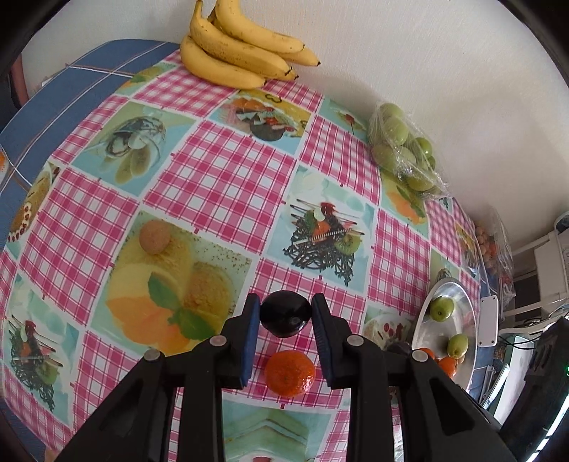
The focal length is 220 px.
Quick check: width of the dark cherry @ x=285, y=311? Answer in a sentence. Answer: Width-wise, the dark cherry @ x=285, y=311 comes in at 2.7cm.
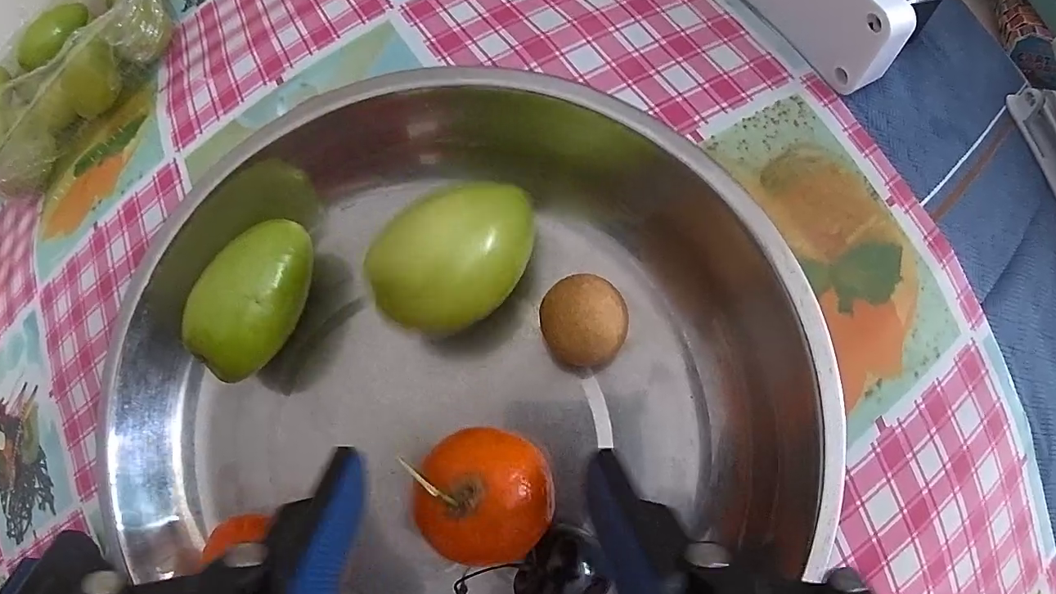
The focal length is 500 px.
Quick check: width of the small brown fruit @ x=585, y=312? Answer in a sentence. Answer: Width-wise, the small brown fruit @ x=585, y=312 comes in at 2.4cm.
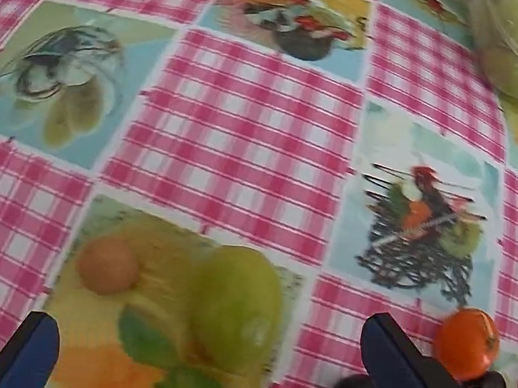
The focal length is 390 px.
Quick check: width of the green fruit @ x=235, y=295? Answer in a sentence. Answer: Width-wise, the green fruit @ x=235, y=295 comes in at 3.6cm.
